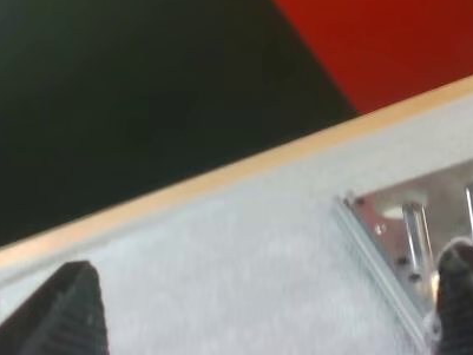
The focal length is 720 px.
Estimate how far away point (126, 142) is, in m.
1.22
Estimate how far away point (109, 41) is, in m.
1.15
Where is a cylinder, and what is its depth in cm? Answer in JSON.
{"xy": [414, 212], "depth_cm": 58.0}
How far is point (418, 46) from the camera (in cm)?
129.0
